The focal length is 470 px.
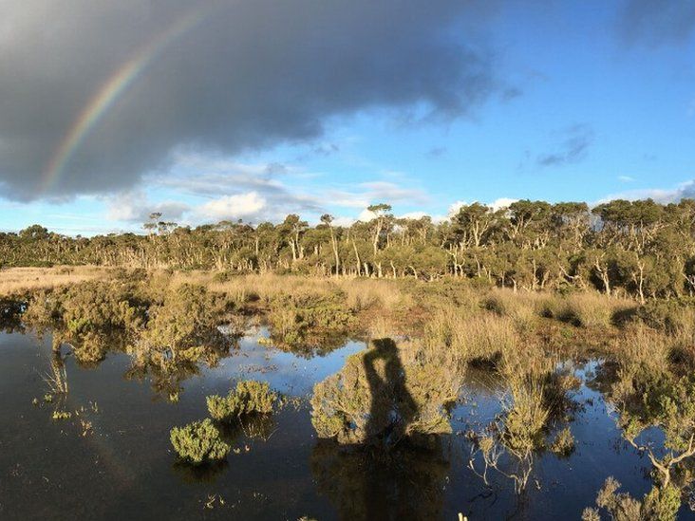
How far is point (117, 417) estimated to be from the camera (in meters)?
8.76

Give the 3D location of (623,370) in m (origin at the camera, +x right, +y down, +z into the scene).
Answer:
(6.15, 2.46, 10.56)

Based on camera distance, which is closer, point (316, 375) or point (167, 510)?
point (167, 510)

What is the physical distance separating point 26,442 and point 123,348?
23.0 ft

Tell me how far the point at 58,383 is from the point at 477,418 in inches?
348

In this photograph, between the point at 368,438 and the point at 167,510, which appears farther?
the point at 368,438

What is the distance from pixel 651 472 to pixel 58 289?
2505 centimetres

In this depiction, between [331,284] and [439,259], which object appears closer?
[331,284]

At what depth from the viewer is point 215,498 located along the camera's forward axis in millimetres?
6087

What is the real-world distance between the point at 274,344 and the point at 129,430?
7.85 metres

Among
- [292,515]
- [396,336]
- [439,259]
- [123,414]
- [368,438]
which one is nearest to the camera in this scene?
[292,515]

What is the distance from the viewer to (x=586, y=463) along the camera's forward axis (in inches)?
287

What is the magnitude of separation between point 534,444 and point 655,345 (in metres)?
6.11

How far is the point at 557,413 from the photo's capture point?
9.18 metres

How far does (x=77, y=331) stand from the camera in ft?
51.0

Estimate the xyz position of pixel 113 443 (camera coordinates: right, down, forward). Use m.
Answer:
(-3.86, 3.02, 7.67)

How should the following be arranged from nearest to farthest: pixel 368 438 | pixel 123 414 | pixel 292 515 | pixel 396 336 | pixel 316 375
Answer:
1. pixel 292 515
2. pixel 368 438
3. pixel 123 414
4. pixel 316 375
5. pixel 396 336

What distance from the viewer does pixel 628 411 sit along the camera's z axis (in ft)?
28.5

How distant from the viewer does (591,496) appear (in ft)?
20.8

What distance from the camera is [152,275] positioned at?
36.3m

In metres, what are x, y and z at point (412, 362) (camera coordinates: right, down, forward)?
(1.16, 1.85, 8.45)

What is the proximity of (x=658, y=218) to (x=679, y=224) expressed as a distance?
7.10 feet

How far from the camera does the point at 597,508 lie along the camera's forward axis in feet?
19.2
